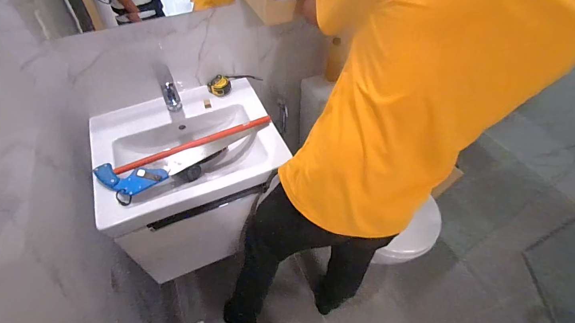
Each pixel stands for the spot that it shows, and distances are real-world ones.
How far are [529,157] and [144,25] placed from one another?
2150 mm

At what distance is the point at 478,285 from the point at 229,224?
1.220 metres

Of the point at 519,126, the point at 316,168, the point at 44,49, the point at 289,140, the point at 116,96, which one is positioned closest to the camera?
the point at 316,168

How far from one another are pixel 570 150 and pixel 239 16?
1.871 meters

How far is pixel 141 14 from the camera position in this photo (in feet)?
5.412

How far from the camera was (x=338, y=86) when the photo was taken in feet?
2.004

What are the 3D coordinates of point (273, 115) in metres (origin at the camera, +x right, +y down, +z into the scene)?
(-0.063, -0.193, 1.261)

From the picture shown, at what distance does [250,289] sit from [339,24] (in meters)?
1.243

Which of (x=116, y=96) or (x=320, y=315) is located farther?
(x=320, y=315)

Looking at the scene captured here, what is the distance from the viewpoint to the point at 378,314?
140.2cm

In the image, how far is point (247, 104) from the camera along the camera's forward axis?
3.299ft

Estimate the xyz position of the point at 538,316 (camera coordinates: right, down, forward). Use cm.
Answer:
(112.4, 69.8, 142.4)

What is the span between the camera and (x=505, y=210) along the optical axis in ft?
5.226

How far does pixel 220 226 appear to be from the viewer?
1.209 metres

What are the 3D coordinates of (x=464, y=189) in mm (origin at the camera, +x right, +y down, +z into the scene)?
(1017, 162, 1796)

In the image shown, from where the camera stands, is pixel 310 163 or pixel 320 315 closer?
pixel 310 163

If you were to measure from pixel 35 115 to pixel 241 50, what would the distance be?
0.655m

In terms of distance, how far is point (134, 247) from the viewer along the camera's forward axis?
3.146ft

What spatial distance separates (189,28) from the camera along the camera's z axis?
36.91 inches

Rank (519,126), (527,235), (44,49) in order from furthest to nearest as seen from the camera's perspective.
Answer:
1. (519,126)
2. (527,235)
3. (44,49)

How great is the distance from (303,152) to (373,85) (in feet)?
0.754

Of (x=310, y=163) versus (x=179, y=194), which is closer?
(x=310, y=163)

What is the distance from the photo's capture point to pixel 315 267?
1462mm
